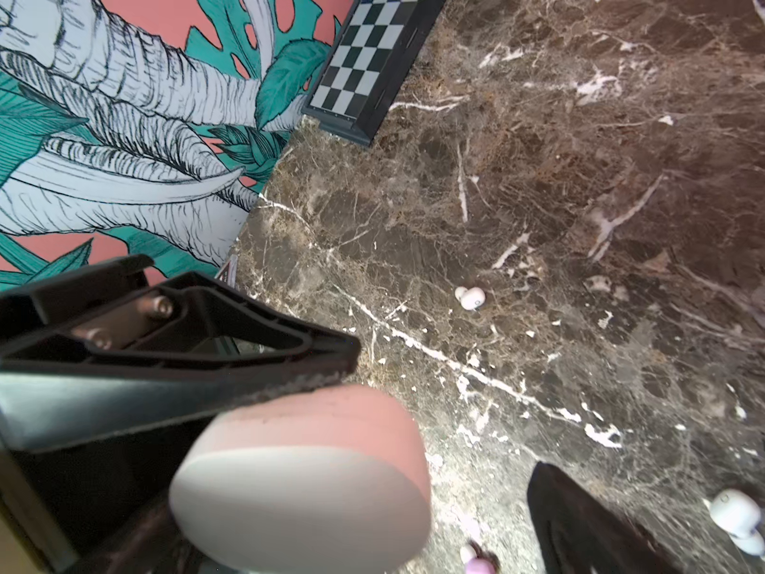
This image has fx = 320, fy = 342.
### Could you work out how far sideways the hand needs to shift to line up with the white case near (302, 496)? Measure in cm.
left 1.3 cm

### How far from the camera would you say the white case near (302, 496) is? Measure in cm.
6.8 cm

